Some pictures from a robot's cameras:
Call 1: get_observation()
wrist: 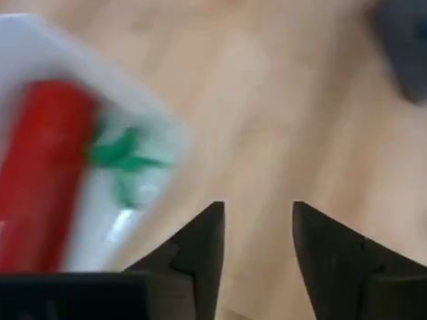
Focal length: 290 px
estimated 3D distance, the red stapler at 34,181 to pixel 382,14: 32.6 cm.
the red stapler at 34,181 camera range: 17.9 cm.
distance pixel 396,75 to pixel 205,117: 18.9 cm.
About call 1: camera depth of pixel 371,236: 23.7 cm.
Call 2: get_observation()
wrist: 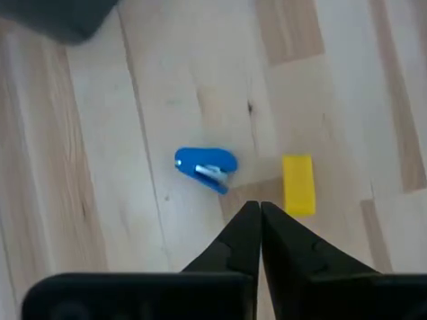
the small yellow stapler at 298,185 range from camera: 16.8 cm.
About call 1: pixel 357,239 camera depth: 7.1 cm.
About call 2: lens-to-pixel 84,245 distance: 21.2 cm.
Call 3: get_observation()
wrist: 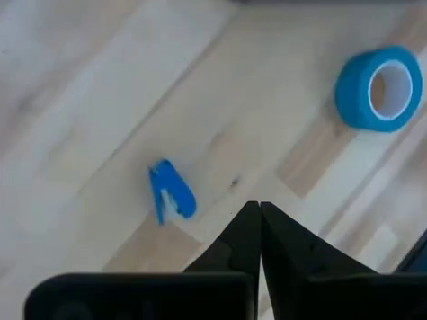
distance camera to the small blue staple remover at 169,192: 18.7 cm.
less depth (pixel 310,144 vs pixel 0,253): Pixel 0,253.
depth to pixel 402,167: 25.4 cm.
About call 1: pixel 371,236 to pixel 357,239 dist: 19.7 cm.
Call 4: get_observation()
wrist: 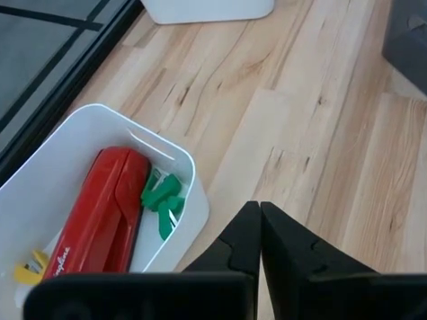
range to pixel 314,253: 6.5 cm.
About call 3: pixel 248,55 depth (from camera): 19.7 cm.
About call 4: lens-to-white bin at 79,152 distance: 28.1 cm.
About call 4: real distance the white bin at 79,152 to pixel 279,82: 22.3 cm.
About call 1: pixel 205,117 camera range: 25.4 cm.
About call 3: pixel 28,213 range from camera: 18.1 cm.
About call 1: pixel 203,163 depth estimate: 24.4 cm.
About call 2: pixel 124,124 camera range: 20.9 cm.
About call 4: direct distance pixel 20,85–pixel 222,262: 213.6 cm.
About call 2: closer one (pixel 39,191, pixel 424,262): Pixel 424,262.
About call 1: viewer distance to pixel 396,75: 26.7 cm.
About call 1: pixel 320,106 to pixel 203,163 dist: 12.0 cm.
